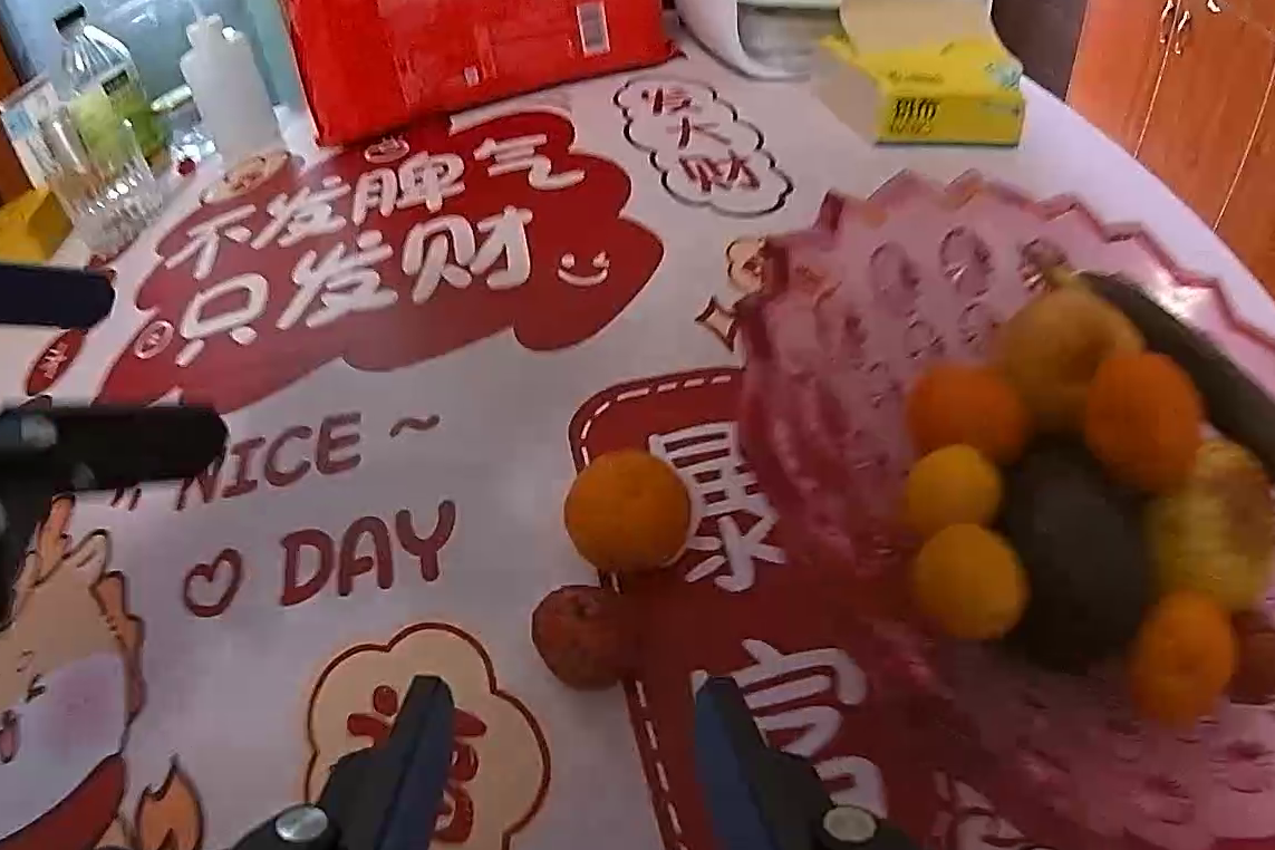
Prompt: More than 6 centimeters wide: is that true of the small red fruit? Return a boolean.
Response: false

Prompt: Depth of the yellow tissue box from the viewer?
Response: The z-distance from the camera to the yellow tissue box is 32.9 centimeters.

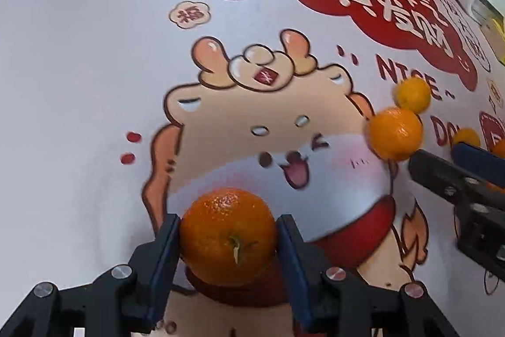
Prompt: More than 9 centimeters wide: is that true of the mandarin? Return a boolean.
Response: false

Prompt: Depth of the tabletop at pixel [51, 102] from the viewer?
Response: The z-distance from the camera to the tabletop is 16.1 centimeters.

